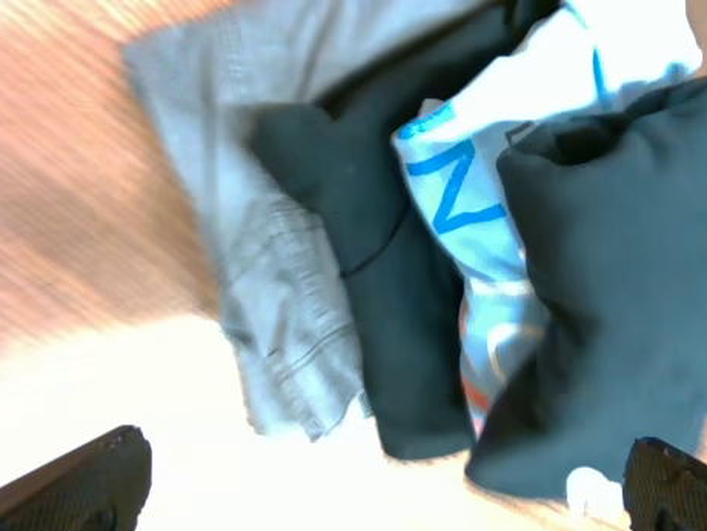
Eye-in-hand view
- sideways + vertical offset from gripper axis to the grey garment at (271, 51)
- Left 5.8 cm, up 6.4 cm.
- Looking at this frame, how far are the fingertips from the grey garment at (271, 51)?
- About 21.5 cm.
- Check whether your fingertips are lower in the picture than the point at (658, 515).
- No.
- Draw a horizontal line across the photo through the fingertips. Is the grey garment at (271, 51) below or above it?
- Above.
